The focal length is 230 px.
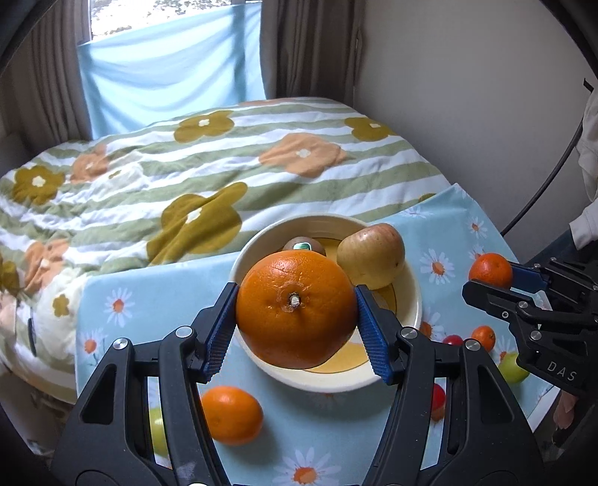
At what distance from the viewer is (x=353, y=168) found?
0.700 metres

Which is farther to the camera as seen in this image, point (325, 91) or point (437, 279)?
point (325, 91)

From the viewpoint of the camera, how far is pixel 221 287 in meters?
0.245

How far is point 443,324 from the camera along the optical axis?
222 millimetres

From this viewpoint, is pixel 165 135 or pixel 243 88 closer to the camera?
pixel 165 135

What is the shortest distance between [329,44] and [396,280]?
1.354 m

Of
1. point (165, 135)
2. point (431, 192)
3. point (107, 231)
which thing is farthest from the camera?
point (165, 135)

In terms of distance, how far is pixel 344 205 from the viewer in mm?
606

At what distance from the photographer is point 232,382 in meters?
0.180

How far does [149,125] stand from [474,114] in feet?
4.640

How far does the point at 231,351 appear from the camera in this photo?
0.200m

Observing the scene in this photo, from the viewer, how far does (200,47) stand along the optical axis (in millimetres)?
898

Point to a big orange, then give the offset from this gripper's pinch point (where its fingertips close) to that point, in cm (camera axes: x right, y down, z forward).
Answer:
(295,310), offset (-0.1, -0.4, -4.7)

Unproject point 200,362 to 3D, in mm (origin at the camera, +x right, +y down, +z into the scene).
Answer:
(-33, 45, 62)

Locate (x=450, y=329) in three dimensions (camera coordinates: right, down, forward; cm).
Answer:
(18.6, 12.4, 21.6)

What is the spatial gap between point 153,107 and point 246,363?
1.413 m

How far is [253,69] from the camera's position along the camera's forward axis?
3.659 ft

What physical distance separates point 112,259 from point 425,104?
1.269 metres
